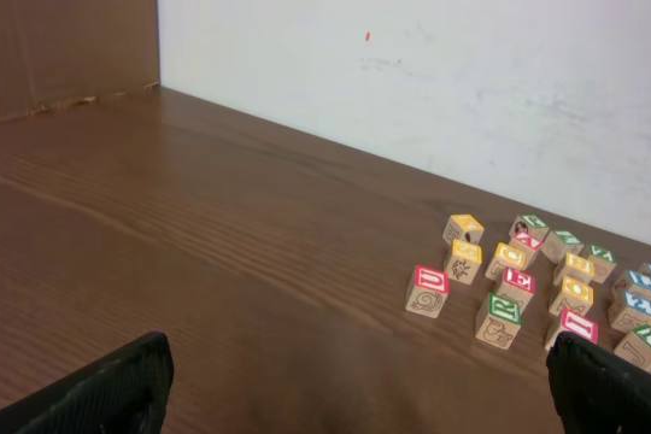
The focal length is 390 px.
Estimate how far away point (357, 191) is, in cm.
51.3
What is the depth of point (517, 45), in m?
0.510
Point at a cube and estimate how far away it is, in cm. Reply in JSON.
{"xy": [497, 320], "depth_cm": 32.3}
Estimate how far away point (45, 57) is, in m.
0.490
